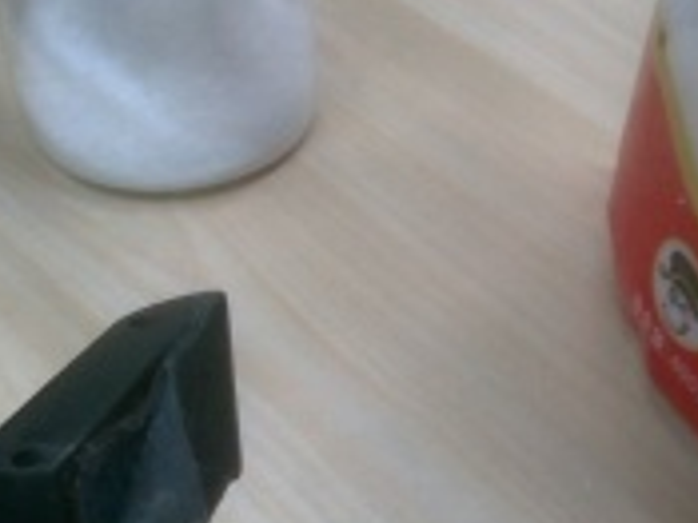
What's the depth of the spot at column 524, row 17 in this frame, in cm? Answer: 30.6 centimetres
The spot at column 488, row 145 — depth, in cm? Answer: 25.1 centimetres
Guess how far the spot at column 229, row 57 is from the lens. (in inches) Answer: 8.4 inches
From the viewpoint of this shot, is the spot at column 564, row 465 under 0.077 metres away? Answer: No
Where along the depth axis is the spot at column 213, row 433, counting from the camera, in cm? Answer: 9.7 centimetres
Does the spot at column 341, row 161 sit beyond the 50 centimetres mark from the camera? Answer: No
